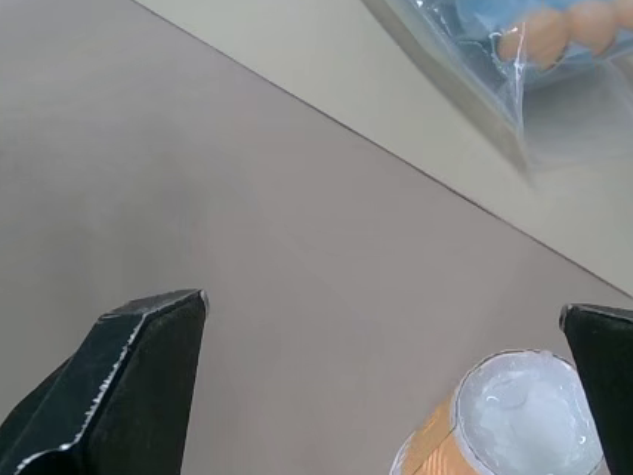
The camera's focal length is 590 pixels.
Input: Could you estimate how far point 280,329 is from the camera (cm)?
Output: Approx. 29.4 cm.
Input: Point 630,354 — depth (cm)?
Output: Approx. 7.9 cm.
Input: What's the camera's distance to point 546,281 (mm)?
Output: Approx. 332 mm.
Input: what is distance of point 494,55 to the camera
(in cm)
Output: Approx. 39.4 cm.
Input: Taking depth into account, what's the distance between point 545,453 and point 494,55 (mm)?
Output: Approx. 292 mm.
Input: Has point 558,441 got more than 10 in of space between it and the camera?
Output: No.
